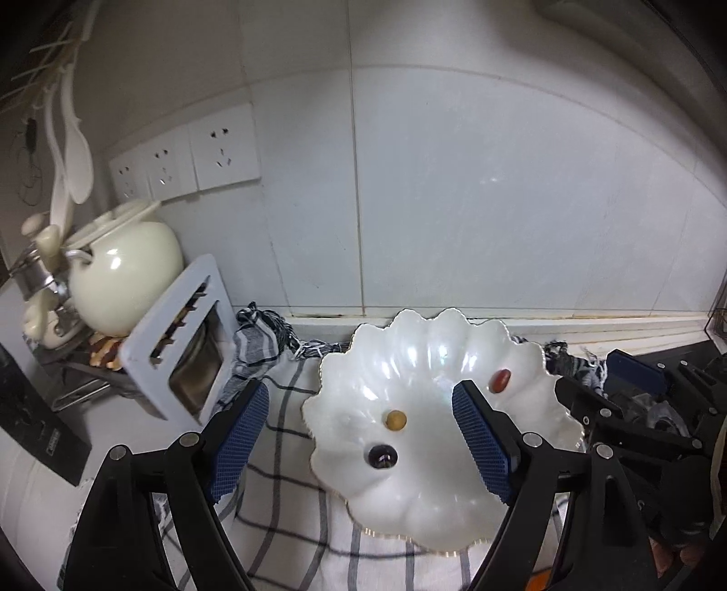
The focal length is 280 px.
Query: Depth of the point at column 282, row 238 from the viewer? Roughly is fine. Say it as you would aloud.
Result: thirteen inches
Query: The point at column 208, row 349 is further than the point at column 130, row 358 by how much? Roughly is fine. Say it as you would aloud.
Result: six inches
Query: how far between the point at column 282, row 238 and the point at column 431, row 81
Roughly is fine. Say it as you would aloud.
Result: ten inches
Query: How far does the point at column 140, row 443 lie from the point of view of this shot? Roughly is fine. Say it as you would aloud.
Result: ten inches
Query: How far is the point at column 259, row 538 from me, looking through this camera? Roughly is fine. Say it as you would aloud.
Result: eight inches
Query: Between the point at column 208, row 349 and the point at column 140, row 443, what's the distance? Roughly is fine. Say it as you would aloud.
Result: seven inches
